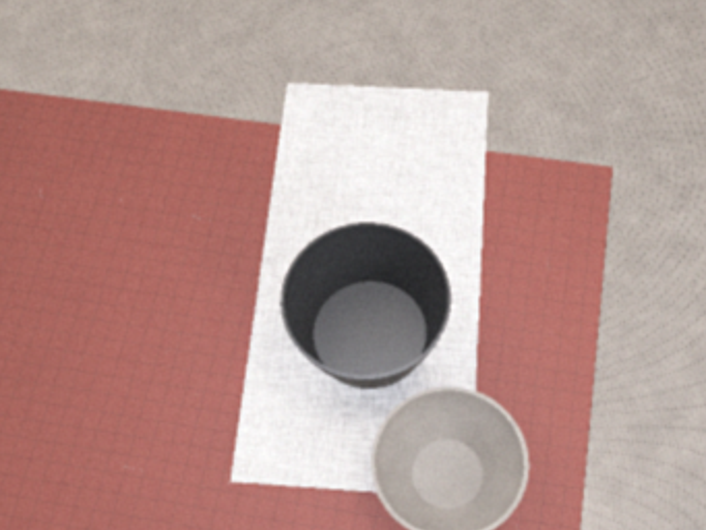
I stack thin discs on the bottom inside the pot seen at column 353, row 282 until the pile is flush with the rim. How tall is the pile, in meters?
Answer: 0.094 metres
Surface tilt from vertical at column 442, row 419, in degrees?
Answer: 38 degrees
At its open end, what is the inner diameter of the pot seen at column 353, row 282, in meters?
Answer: 0.166 metres
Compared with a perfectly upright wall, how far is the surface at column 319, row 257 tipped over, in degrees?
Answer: 12 degrees
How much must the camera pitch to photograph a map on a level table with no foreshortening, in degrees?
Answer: 27 degrees
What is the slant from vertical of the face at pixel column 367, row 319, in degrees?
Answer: 90 degrees
